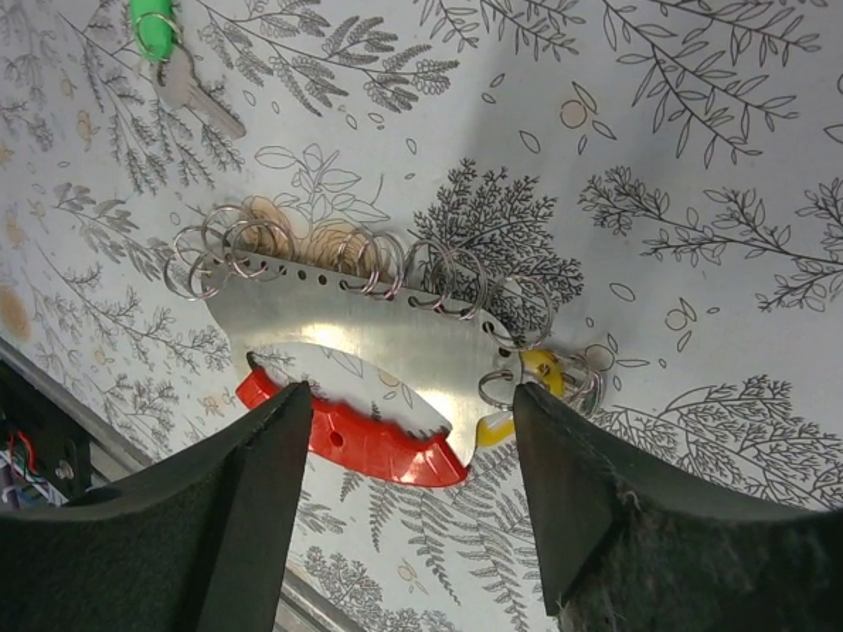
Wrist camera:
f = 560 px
Align with the metal key blade at pixel column 176, row 84: left or right?
left

Determine if the end effector, advanced 3.3 in along its pointing direction, would still be short of the metal key blade at pixel column 176, row 84.
yes

